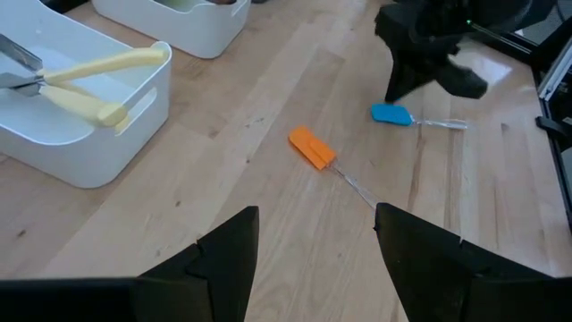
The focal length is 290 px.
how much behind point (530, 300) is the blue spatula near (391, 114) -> About 35.9 centimetres.
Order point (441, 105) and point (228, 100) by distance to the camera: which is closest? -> Point (228, 100).
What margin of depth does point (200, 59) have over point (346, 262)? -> About 10.0 centimetres.
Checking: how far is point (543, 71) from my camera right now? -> About 60.6 centimetres.
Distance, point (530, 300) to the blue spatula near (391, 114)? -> About 38.5 centimetres.
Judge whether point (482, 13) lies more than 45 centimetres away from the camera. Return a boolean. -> False
